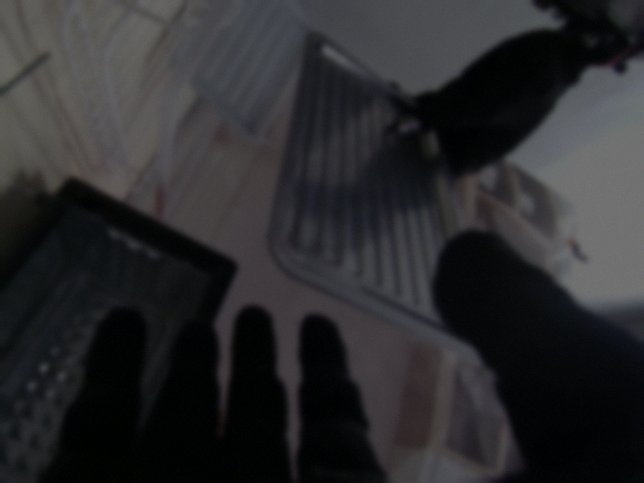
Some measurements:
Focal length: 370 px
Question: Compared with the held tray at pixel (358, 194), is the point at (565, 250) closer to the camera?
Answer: no

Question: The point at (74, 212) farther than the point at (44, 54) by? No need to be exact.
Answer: around 77 mm

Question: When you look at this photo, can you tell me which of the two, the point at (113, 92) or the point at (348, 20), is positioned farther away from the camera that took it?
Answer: the point at (348, 20)

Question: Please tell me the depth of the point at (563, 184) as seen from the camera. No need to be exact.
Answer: around 1165 mm

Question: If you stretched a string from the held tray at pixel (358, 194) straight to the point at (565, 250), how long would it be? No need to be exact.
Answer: around 865 mm

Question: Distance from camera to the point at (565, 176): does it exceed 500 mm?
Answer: yes

